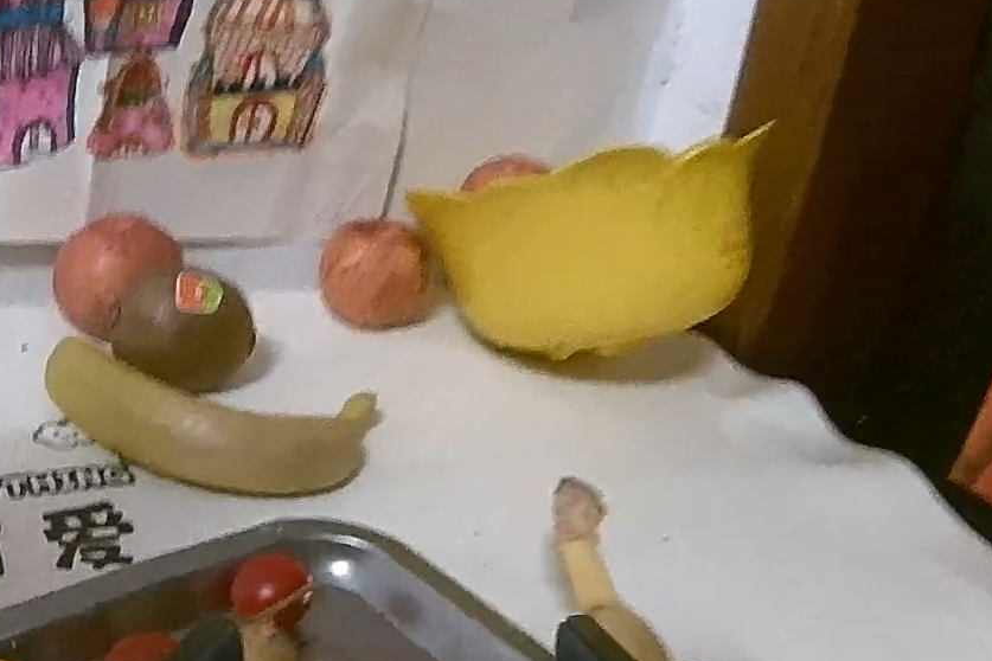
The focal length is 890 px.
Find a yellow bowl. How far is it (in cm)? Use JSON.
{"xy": [602, 255], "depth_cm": 41.6}
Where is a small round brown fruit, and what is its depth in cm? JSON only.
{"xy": [187, 329], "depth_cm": 37.6}
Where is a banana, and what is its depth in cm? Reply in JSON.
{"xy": [200, 442], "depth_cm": 32.8}
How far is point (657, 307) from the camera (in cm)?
43.1
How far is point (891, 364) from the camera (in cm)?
70.8
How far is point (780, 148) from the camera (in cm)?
53.9
